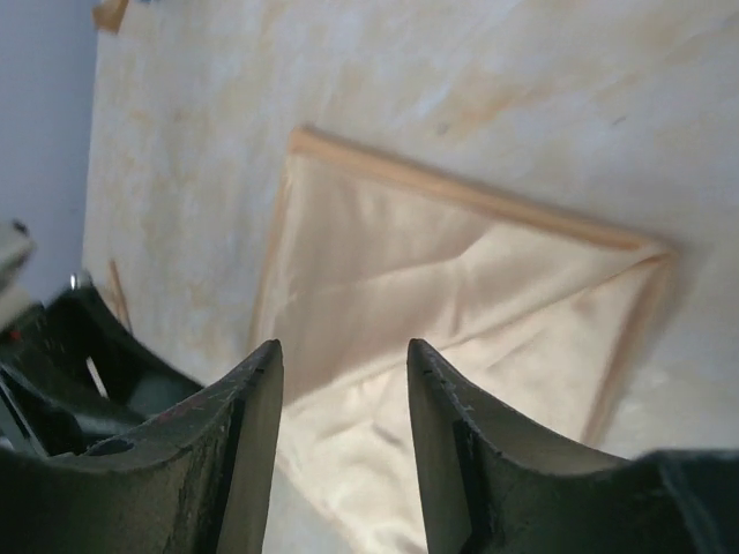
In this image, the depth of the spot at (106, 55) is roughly 0.588 m.
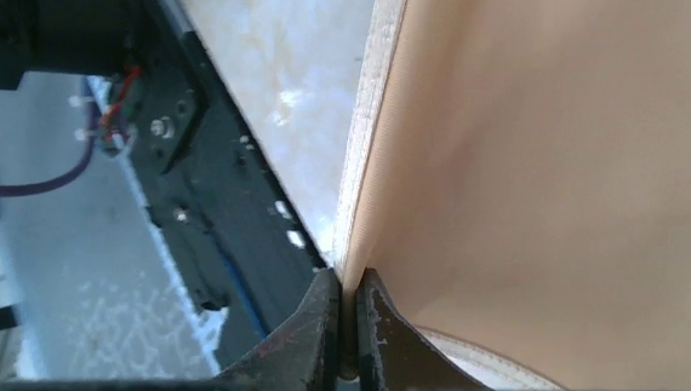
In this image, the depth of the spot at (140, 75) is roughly 0.340 m.
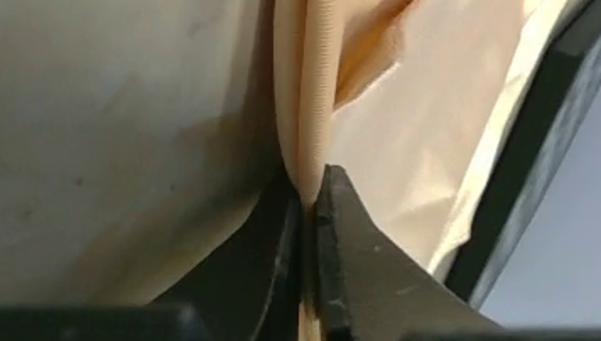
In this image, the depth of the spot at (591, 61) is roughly 0.471 m.
